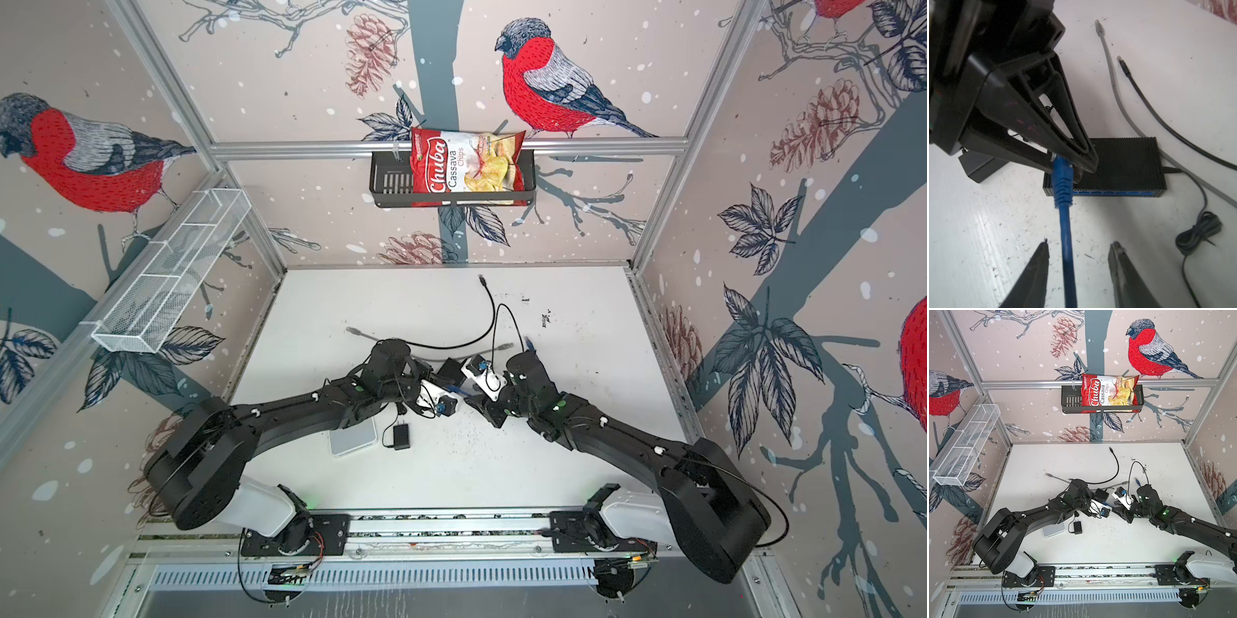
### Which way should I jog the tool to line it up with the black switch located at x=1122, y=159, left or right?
right

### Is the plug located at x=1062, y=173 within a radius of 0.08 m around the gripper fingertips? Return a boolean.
True

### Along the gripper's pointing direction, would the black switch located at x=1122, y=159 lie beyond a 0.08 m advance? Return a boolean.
True

